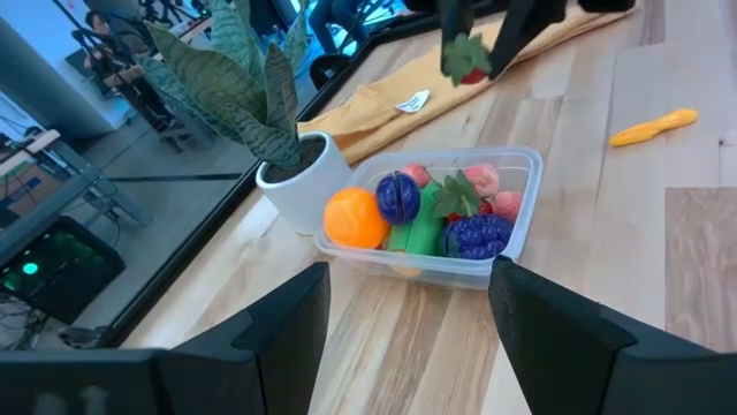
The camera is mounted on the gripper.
viewer distance to the orange toy fruit located at x=354, y=224: 295mm
viewer distance to the white pot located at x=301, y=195: 379mm
left/right shift for the orange toy fruit located at x=354, y=224: left by 25mm
the white pot offset from gripper (L/R): left by 83mm
